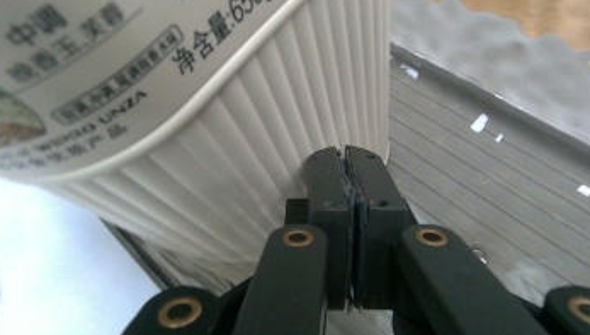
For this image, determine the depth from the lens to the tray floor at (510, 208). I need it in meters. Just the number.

0.155

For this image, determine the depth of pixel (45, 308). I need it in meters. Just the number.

0.177

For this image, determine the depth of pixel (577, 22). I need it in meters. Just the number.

0.123

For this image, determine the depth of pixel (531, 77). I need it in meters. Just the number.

0.155

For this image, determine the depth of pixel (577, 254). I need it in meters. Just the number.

0.143

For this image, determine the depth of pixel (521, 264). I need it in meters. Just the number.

0.145

